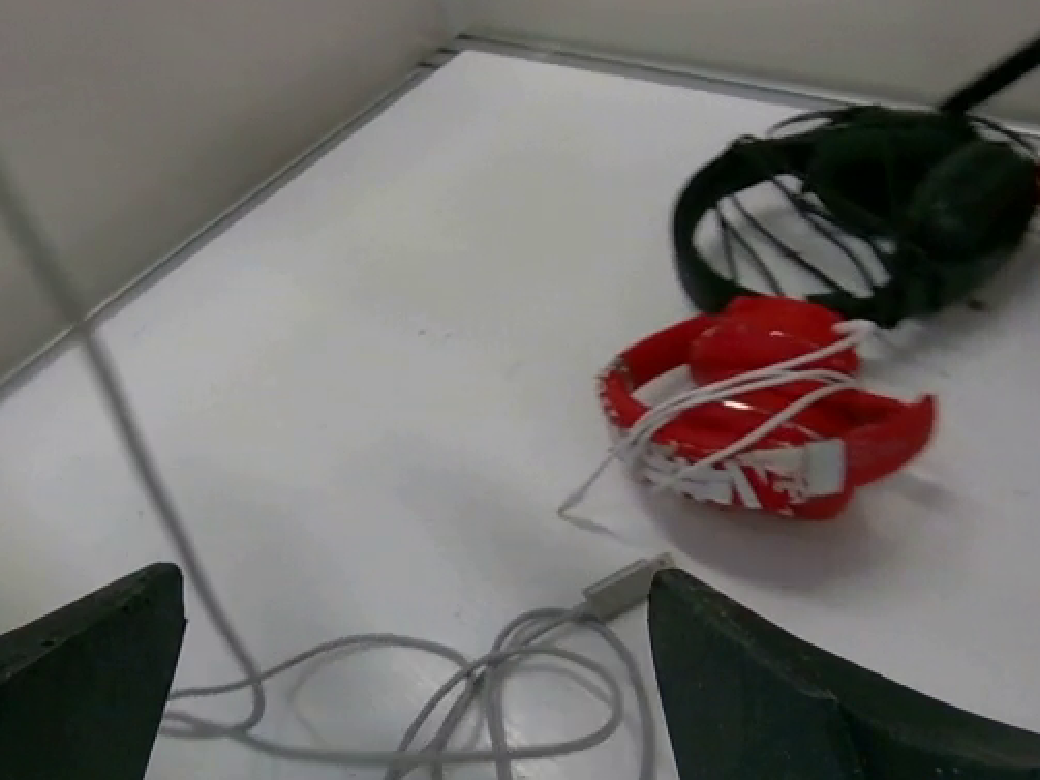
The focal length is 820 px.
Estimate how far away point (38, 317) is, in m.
0.763
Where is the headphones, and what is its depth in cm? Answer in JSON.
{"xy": [778, 433], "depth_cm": 34.1}
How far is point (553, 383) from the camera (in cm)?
50.8
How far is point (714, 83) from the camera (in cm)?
67.7
